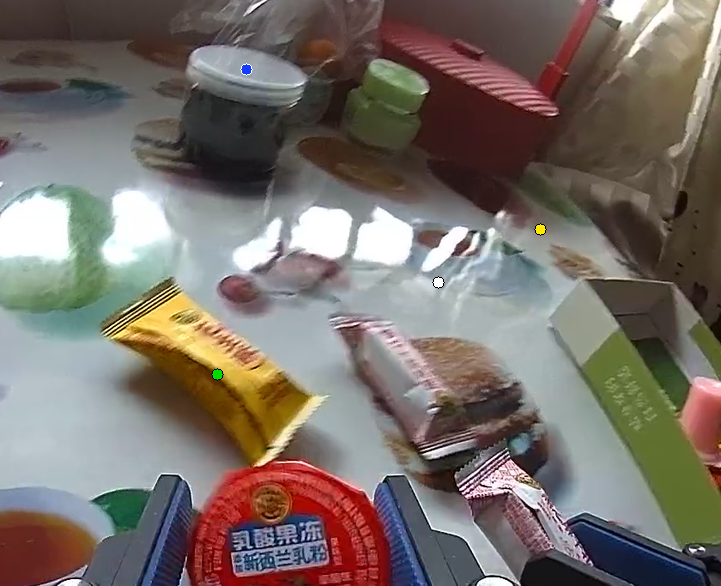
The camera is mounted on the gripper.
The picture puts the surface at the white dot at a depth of 296 mm.
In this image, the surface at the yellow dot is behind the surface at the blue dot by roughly 138 mm.
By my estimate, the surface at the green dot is 168 mm from the camera.
